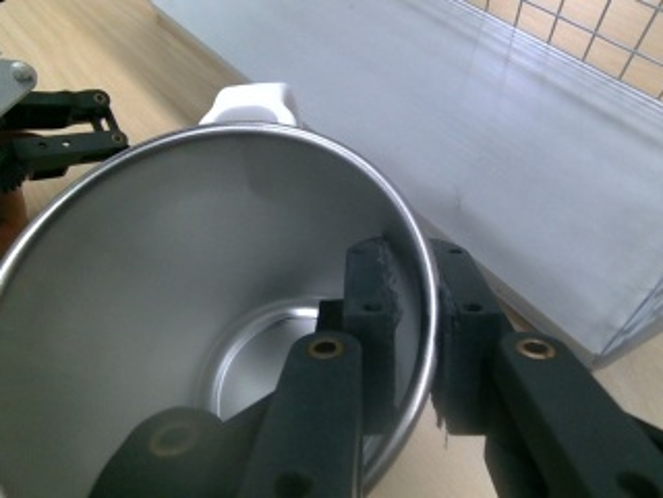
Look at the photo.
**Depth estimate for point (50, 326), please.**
about 4.3 in

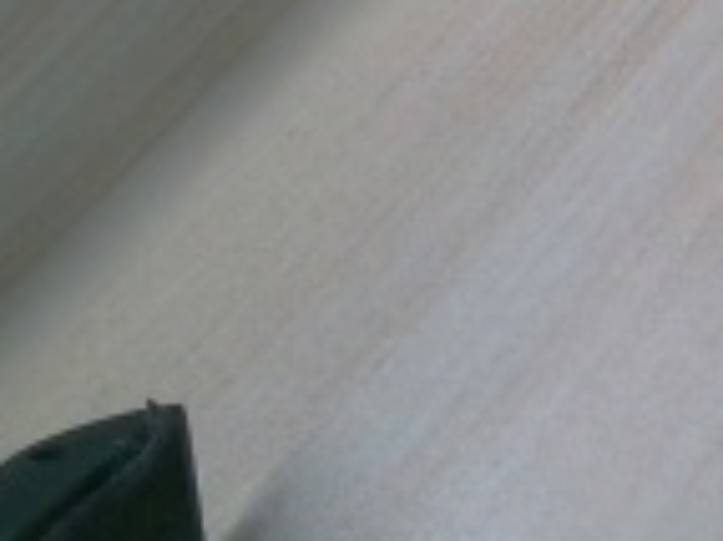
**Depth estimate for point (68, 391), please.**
about 4.6 in

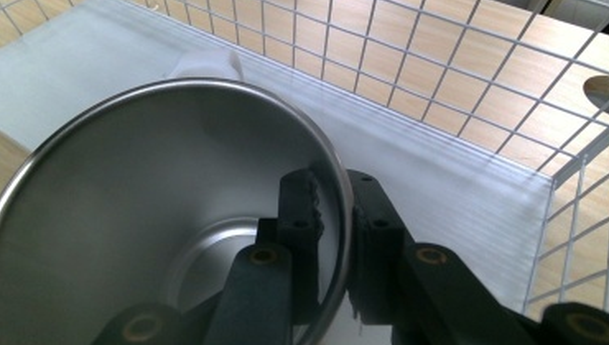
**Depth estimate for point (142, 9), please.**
about 12.2 in

